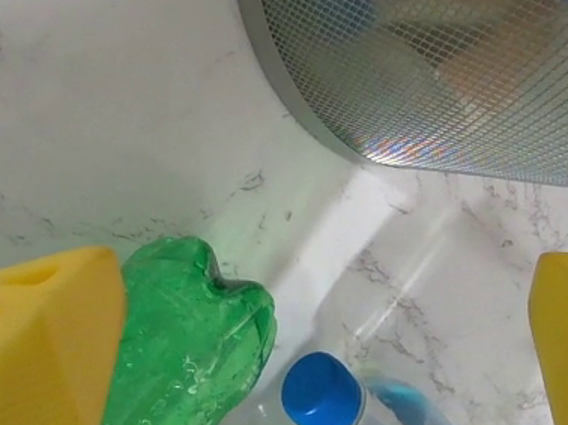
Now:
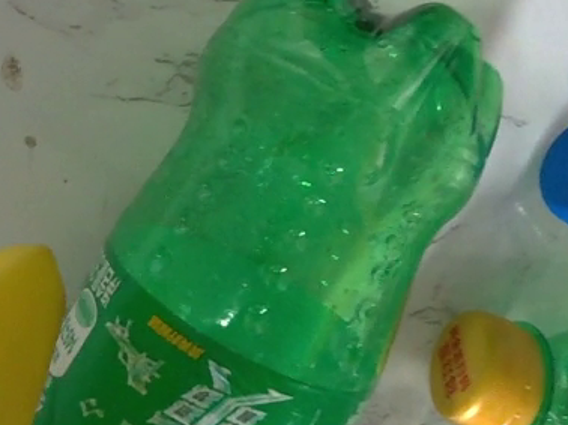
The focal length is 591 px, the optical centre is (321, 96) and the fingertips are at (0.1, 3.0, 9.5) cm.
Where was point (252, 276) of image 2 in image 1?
out of view
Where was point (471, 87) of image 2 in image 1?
[264, 330]
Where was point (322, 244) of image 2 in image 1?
[173, 411]
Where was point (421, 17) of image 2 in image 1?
[248, 288]
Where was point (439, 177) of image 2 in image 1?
[238, 380]
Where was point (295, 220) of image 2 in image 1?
[161, 394]
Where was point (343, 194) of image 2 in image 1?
[190, 383]
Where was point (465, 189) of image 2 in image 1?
[248, 389]
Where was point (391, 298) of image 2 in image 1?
out of view
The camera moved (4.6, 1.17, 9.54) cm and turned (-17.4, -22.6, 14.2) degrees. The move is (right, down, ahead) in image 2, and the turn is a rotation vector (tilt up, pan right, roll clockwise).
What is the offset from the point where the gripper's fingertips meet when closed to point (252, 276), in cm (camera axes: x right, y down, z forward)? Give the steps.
Same point in image 1: out of view, so can't triangulate
Estimated depth ~ 9.4 cm
Right of the camera = (x - centre x) * depth / focal length = (252 - 321) * 9.4 / 591 = -1.1 cm
Down from the camera = (y - centre y) * depth / focal length = (276 - 96) * 9.4 / 591 = 2.9 cm
From the fingertips = (right, down, depth) - fingertips = (-1.1, 2.9, 9.4) - (0.1, 3.0, 9.5) = (-1.2, -0.1, -0.1) cm
If I closed now, would that point be between the fingertips? yes
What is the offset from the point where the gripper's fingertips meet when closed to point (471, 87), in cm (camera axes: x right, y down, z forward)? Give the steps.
Same point in image 1: (264, 330)
Lens distortion: small
Corrected for the turn = (264, 330) rotated by (17.4, 22.6, -14.2) degrees = (535, 124)
Parallax in x = 535 - 471 = 64 px
Pixels from centre = 535 - 321 = 214 px
Depth = (focal length * move right - pixels from centre * move ahead) / parallax = (591 * 4.6 - 214 * 9.54) / 64 = (2718.6 - 2041.56) / 64 = 677.04 / 64 = 10.6 cm
Right of the camera = (x - centre x) * depth / focal length = (471 - 321) * 10.6 / 591 = 2.7 cm
Down from the camera = (y - centre y) * depth / focal length = (87 - 96) * 10.6 / 591 = -0.2 cm
From the fingertips = (right, down, depth) - fingertips = (2.7, -0.2, 10.6) - (0.1, 3.0, 9.5) = (2.6, -3.2, 1.1) cm
If I closed now, would that point be between the fingertips? no
